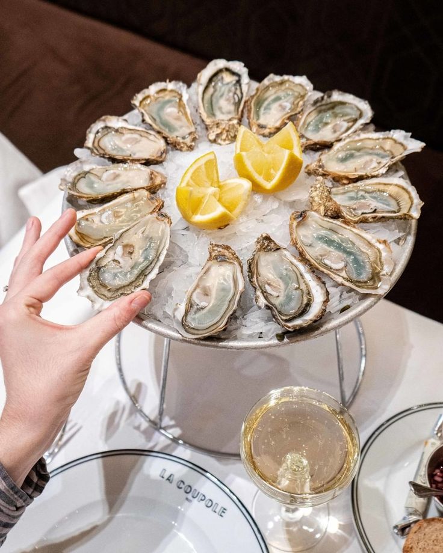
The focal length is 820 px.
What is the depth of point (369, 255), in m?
0.79
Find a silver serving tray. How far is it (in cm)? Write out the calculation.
Pixel: (271, 342)
Edge pixels: (69, 253), (380, 299)
Span in pixels = √((380 - 69)² + (299 - 253)²) = 314 px
True span ≈ 28.1 cm
Distance from the camera = focal length × true span / span in pixels = 820 × 28.1 / 314 = 73.4 cm
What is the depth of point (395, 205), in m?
0.83
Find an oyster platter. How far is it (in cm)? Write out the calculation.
Pixel: (243, 207)
Edge pixels: (65, 204), (418, 210)
Span in pixels = √((418 - 65)² + (210 - 204)²) = 353 px
True span ≈ 35.5 cm
Distance from the camera = focal length × true span / span in pixels = 820 × 35.5 / 353 = 82.5 cm
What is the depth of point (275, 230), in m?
0.83
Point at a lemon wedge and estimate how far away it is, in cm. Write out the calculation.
Pixel: (210, 195)
Edge pixels: (182, 176), (239, 214)
Span in pixels = √((239 - 182)² + (214 - 176)²) = 69 px
True span ≈ 6.8 cm
Distance from the camera = focal length × true span / span in pixels = 820 × 6.8 / 69 = 80.8 cm
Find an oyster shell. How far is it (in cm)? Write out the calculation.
Pixel: (364, 155)
Edge pixels: (306, 171), (422, 142)
Span in pixels = √((422 - 306)² + (171 - 142)²) = 120 px
True span ≈ 12.7 cm
Distance from the camera = focal length × true span / span in pixels = 820 × 12.7 / 120 = 86.8 cm
